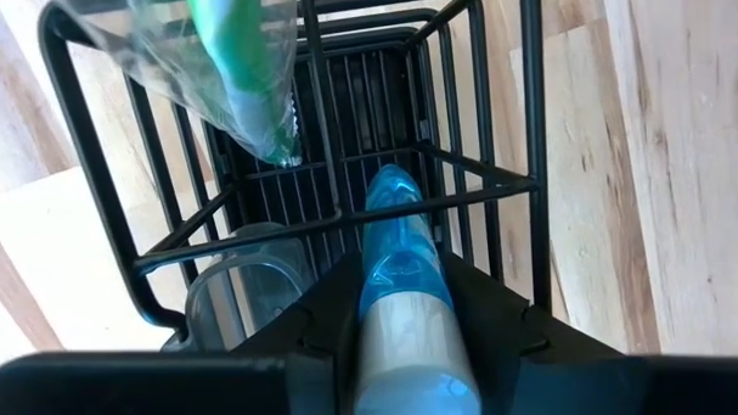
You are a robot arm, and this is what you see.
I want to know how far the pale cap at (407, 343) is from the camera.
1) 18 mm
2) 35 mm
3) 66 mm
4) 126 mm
3
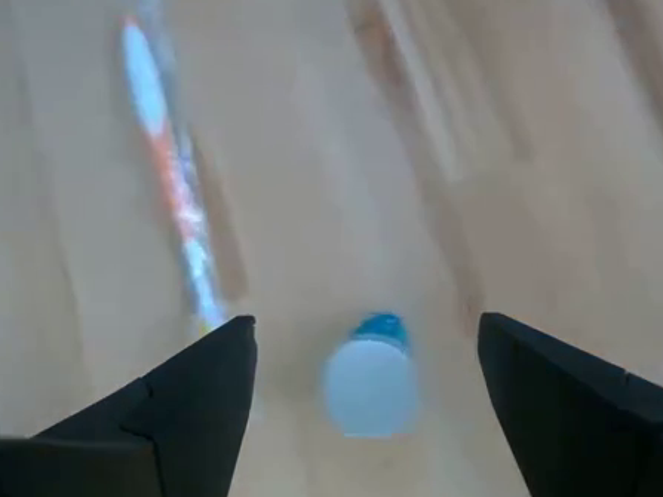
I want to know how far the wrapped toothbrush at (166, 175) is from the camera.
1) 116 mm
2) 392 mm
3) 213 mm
3
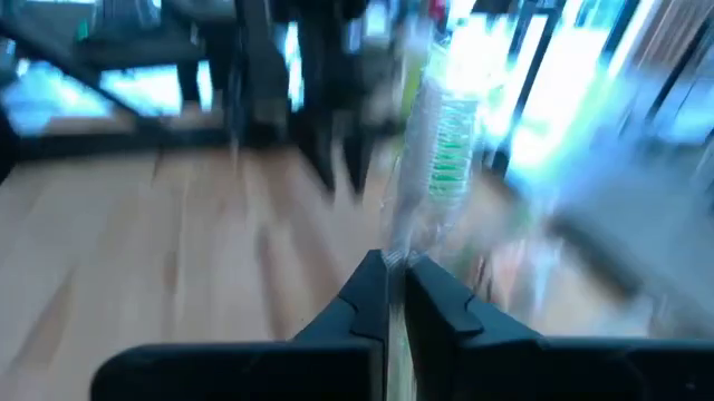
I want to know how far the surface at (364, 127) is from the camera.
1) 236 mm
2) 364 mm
2
